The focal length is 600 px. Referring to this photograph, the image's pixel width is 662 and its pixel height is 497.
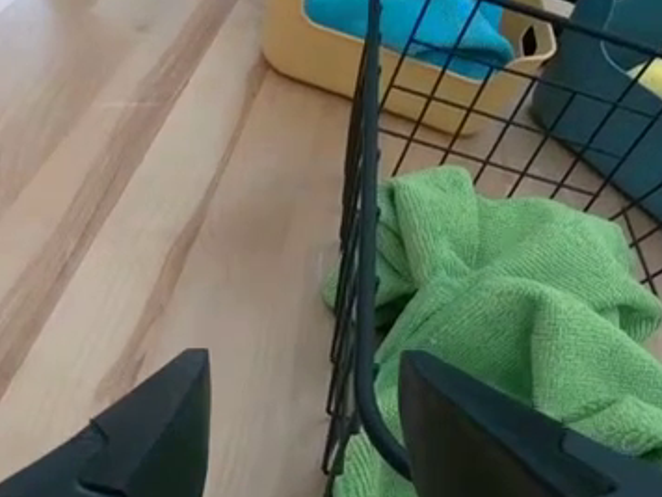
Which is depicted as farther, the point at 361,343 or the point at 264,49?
the point at 264,49

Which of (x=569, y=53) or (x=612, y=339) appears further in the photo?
(x=569, y=53)

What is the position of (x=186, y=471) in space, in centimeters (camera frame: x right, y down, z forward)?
(-2.0, 3.1, 8.0)

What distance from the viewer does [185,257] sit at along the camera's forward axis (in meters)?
0.302

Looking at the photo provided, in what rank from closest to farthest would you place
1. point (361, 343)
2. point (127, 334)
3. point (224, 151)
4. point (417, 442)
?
1. point (417, 442)
2. point (361, 343)
3. point (127, 334)
4. point (224, 151)

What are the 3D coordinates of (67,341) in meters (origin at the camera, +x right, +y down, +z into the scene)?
(-0.115, 0.041, 0.250)

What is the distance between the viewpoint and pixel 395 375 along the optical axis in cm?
23.3

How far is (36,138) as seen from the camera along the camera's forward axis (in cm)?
32.2

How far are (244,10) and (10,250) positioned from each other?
11.88 inches

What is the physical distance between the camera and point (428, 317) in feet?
0.831

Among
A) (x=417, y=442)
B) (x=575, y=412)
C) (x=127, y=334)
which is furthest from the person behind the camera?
(x=127, y=334)

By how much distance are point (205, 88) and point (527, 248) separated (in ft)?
0.791

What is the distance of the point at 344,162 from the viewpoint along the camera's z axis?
0.396m

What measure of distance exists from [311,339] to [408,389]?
0.195m

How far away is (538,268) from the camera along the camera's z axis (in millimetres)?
260

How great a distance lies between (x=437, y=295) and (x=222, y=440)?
4.24 inches

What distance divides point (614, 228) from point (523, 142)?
0.186 m

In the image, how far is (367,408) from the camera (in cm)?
13.6

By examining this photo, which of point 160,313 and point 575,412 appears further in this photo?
point 160,313

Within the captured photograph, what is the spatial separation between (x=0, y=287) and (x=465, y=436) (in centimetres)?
24.1

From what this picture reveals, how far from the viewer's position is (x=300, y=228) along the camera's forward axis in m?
0.343

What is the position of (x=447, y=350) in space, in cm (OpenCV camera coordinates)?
(4.6, 4.1, 24.8)

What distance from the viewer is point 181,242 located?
0.308 metres
